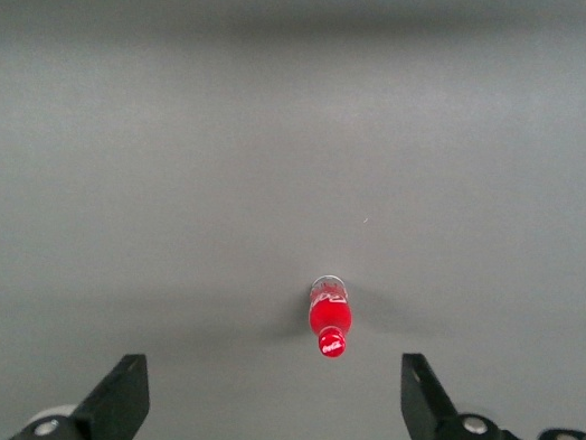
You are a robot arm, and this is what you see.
Input: What depth would a depth sensor at the camera report for the spot at pixel (x=356, y=273)?
Output: 0.637 m.
Input: Please tell me the depth of the spot at pixel (x=473, y=0) as seen from the camera.
Output: 0.571 m.
Input: Tell me: the spot at pixel (x=440, y=1) or the spot at pixel (x=65, y=299), which is nearer the camera?
Output: The spot at pixel (x=440, y=1).
